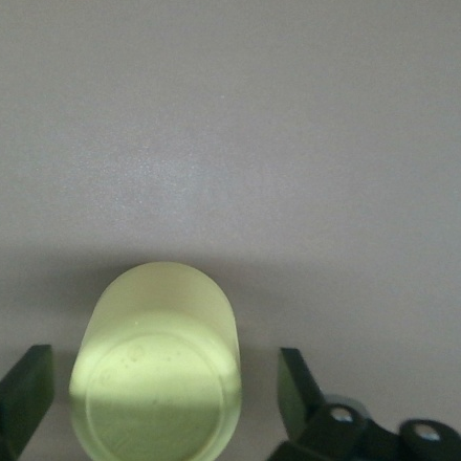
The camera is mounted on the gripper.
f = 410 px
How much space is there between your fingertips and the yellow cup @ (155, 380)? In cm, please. 3.7 centimetres
